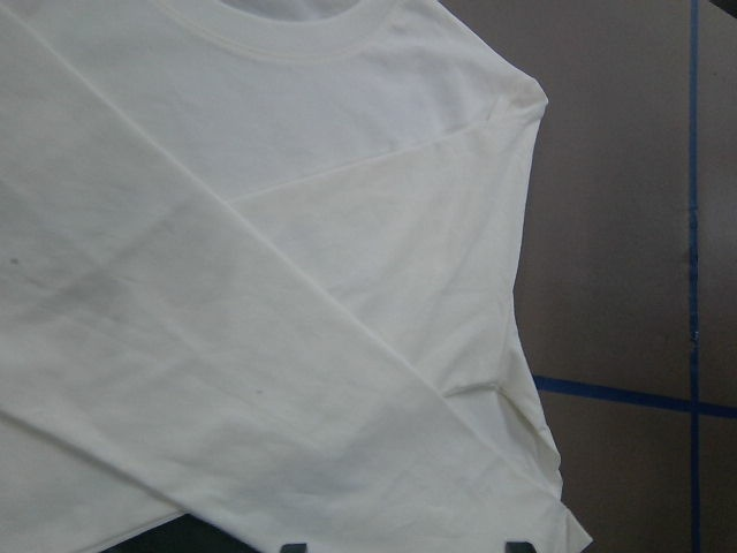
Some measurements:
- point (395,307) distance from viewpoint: 12.9 in.
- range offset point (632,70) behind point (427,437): 5.4 in.
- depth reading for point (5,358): 9.5 in.
